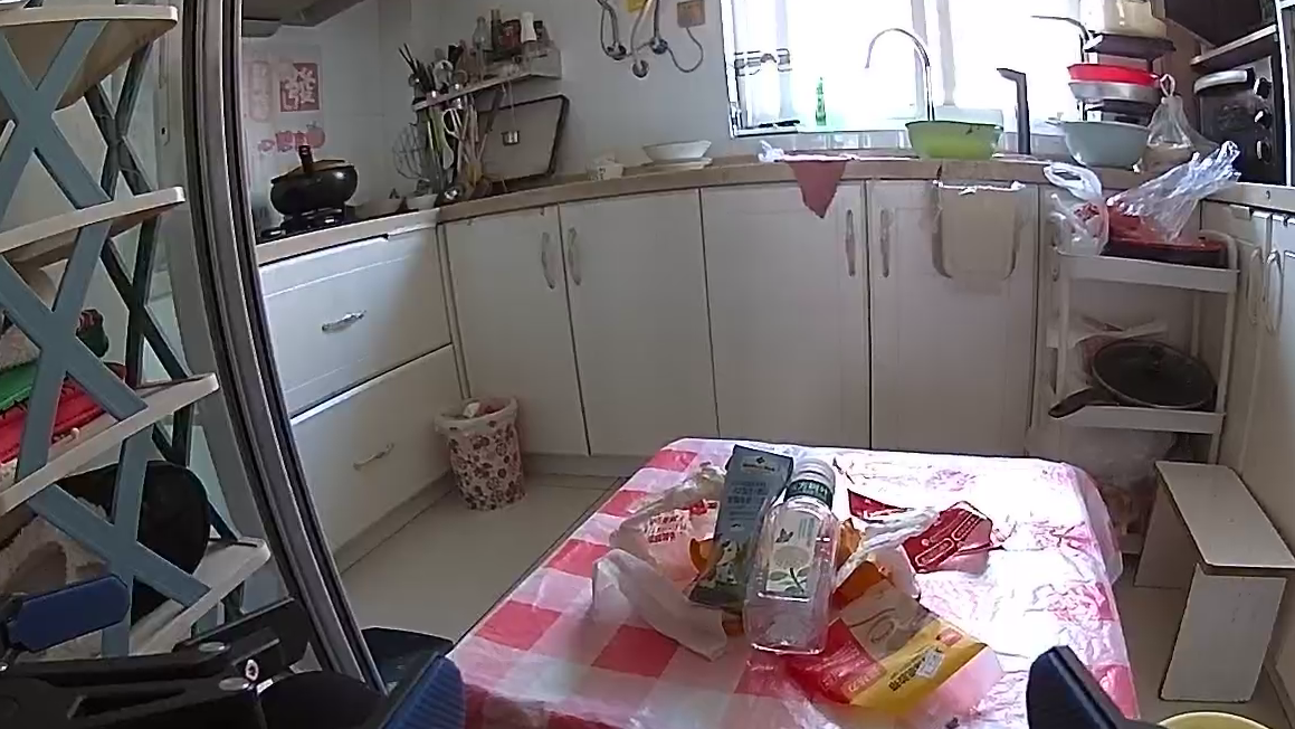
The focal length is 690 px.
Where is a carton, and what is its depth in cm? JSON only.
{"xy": [740, 541], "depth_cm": 49.9}
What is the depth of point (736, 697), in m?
0.447
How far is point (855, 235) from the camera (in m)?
1.411
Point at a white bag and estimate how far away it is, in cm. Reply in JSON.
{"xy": [656, 597], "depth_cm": 50.9}
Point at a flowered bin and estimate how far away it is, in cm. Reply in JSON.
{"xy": [485, 452], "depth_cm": 168.0}
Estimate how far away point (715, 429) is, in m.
1.698
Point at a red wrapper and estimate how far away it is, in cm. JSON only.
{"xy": [941, 547], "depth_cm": 58.5}
